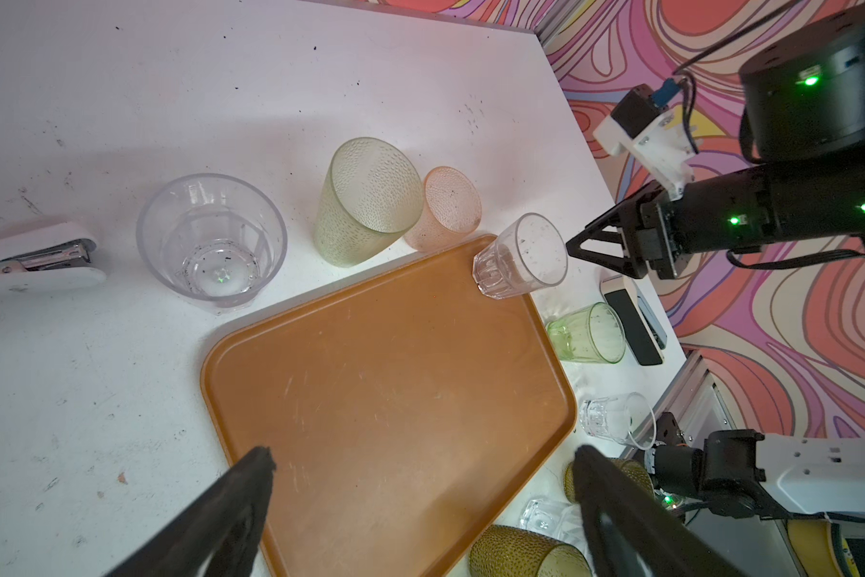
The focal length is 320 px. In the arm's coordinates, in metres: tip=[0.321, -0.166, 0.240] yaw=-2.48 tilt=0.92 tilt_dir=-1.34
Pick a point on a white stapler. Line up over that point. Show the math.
White stapler: at (46, 245)
Where the gripper would land: (294, 431)
Offset right in the image ≈ -0.175 m
Offset up in the image ≈ 0.115 m
Image right, in the arm's axes = (cos(yaw), sin(yaw)) = (cos(-2.48), sin(-2.48)) = (-0.789, -0.614)
Image up, in the arm's axes = (-sin(yaw), cos(yaw)) = (0.614, -0.789)
Move = offset right × image right + offset up × image up = -0.175 × (-0.789, -0.614) + 0.115 × (0.614, -0.789) = (0.209, 0.017) m
Goal = tip + move = (0.321, -0.166) + (0.209, 0.017) = (0.530, -0.149) m
Length of the move = √(0.209² + 0.017²) = 0.210 m
Lined up before moving (within 0.02 m)? 0.210 ≥ 0.02, so no
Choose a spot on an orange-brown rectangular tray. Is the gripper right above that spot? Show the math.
Orange-brown rectangular tray: at (399, 387)
Where the gripper would land: (294, 431)
Offset right in the image ≈ 0.097 m
Offset up in the image ≈ 0.036 m
Image right, in the arm's axes = (cos(yaw), sin(yaw)) = (cos(-2.48), sin(-2.48)) = (-0.789, -0.614)
Image up, in the arm's axes = (-sin(yaw), cos(yaw)) = (0.614, -0.789)
Move = offset right × image right + offset up × image up = 0.097 × (-0.789, -0.614) + 0.036 × (0.614, -0.789) = (-0.054, -0.088) m
Goal = tip + move = (0.321, -0.166) + (-0.054, -0.088) = (0.267, -0.254) m
Length of the move = √((-0.054)² + (-0.088)²) = 0.103 m
Lined up (within 0.02 m)? 0.103 ≥ 0.02, so no
